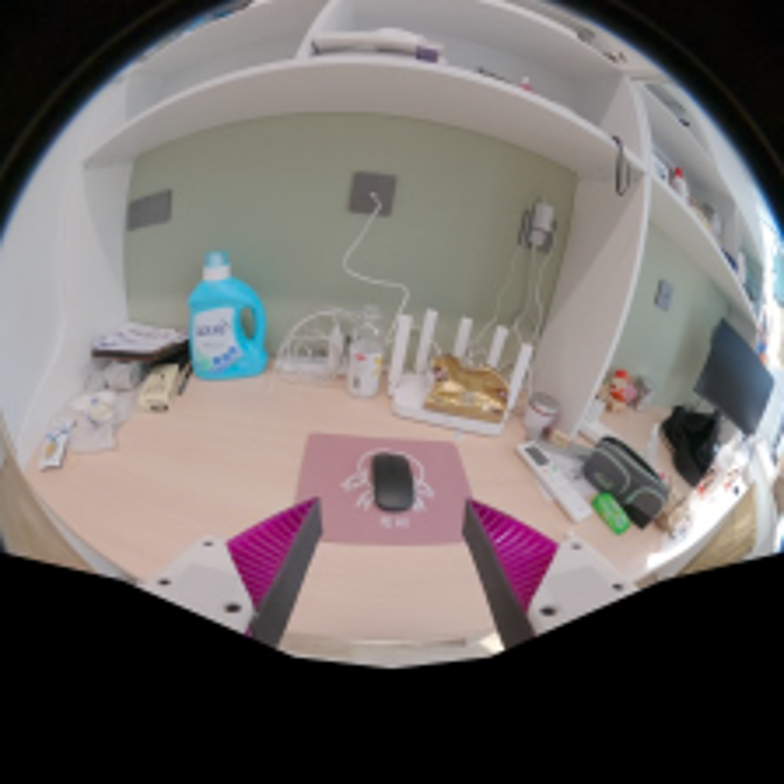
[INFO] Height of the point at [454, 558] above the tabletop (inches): 0.0
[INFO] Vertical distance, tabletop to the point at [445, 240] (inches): 13.0
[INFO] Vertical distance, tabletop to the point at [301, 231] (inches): 12.3
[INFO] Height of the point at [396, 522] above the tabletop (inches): 0.0
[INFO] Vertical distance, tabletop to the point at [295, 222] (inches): 13.1
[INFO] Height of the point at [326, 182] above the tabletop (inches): 16.8
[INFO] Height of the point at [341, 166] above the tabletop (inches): 18.3
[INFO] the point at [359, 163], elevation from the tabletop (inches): 18.7
